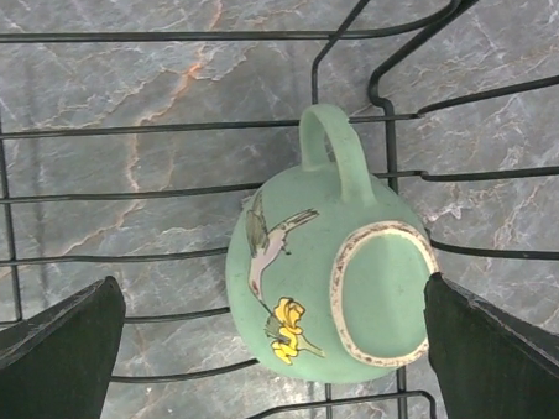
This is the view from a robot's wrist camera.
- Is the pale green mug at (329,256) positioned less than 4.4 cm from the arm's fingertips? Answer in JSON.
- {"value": true}
